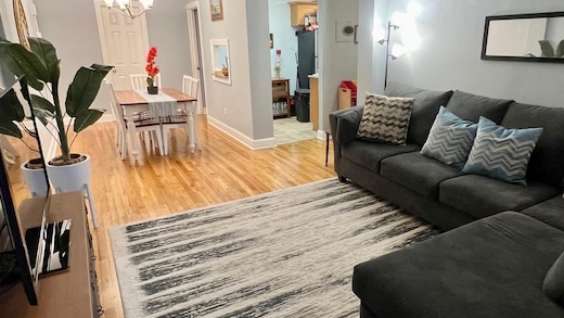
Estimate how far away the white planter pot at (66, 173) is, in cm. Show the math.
Opposite edges: (47, 172), (90, 172)
Real size ≈ 32.2 cm
Size in the image = 90 - 47 = 43 px
Focal length ≈ 380 px
Distance from the camera = focal length × real size / size in the image = 380 × 32.2 / 43 = 284.6 cm
